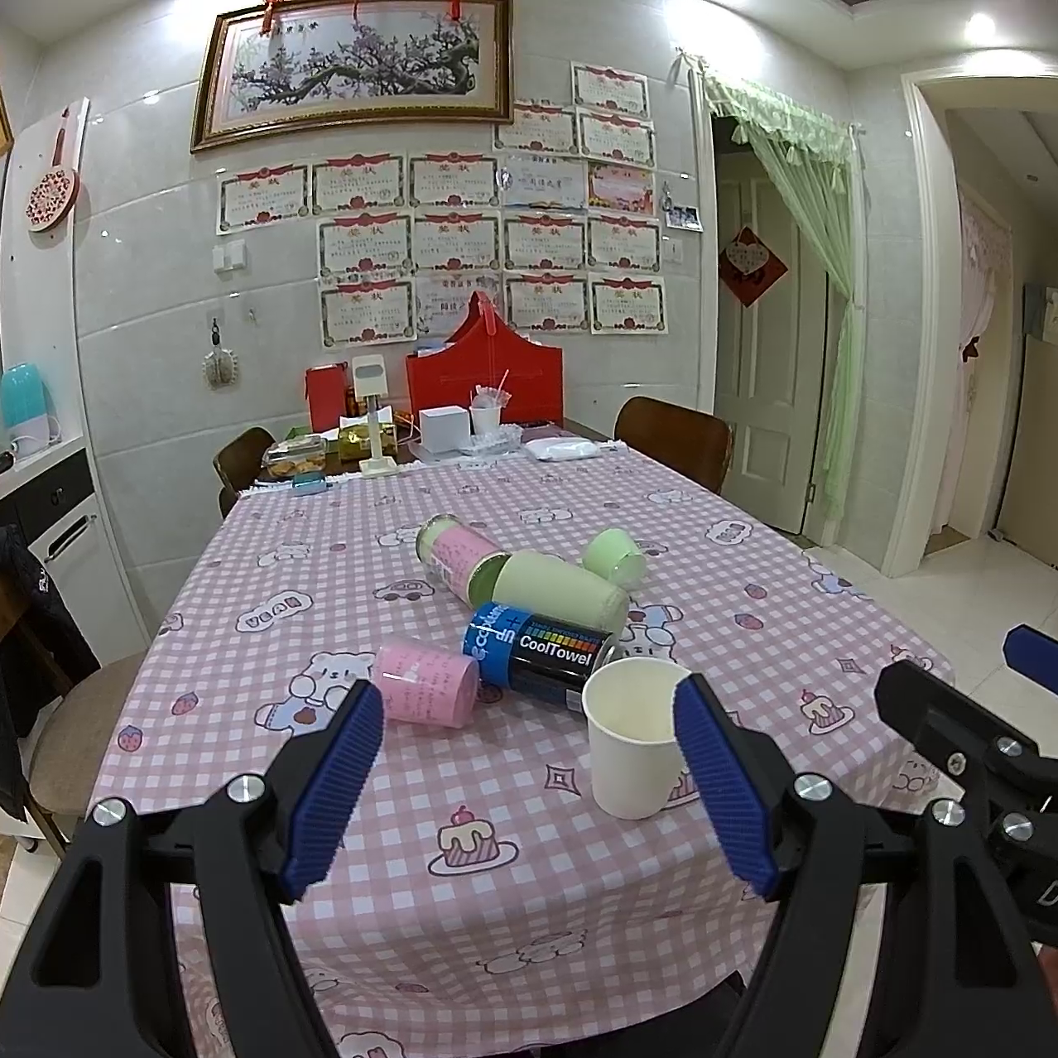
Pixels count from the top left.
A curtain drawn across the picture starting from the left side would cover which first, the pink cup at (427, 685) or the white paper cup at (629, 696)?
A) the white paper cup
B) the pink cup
B
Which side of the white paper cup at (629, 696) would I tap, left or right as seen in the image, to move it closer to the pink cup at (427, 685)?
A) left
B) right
B
